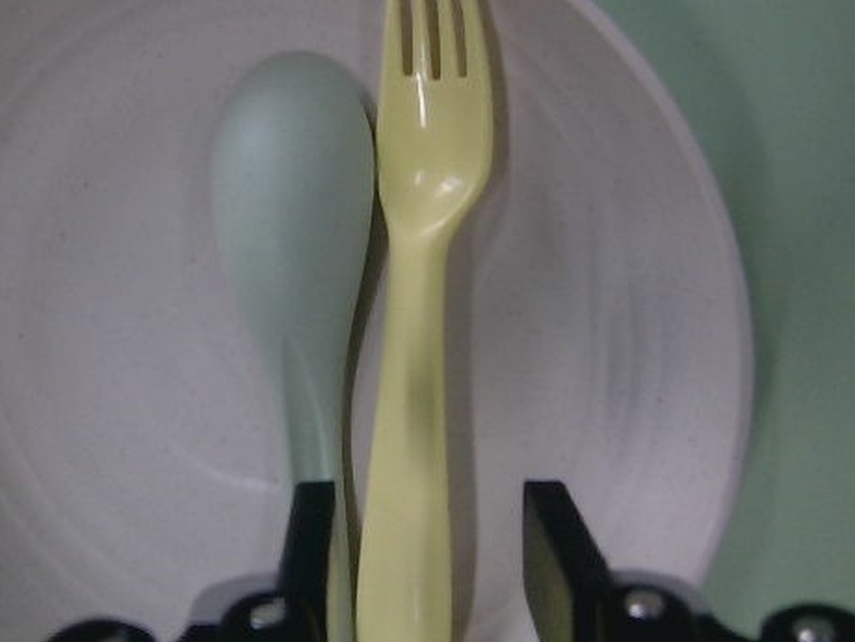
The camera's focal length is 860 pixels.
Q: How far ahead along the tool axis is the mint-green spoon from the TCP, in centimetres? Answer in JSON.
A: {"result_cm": 2.0}
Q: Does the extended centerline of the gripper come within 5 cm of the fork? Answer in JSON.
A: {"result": false}
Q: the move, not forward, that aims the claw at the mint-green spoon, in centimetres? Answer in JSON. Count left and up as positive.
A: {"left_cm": 2.6, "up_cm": 7.0}
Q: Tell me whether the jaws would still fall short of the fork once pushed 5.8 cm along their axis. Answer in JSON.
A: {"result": false}
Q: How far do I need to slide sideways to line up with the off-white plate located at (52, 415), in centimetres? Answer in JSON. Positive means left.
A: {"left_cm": 8.8}
